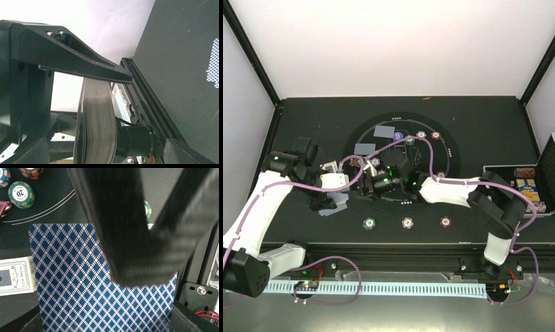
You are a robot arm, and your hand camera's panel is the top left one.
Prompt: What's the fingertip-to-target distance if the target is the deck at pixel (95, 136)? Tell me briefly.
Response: Looks like 0.014 m.

